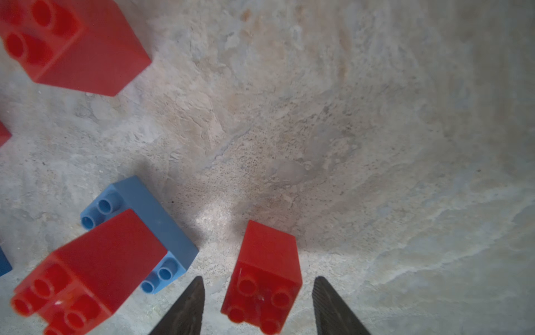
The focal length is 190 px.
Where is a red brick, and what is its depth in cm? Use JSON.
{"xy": [266, 278], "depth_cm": 8.5}
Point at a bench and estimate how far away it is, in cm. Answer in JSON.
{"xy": [376, 144], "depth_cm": 10.3}
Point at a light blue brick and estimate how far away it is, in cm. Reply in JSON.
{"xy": [162, 220], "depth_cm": 11.8}
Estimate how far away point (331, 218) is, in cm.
11.6
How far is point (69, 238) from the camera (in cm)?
13.8
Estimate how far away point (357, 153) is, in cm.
10.5
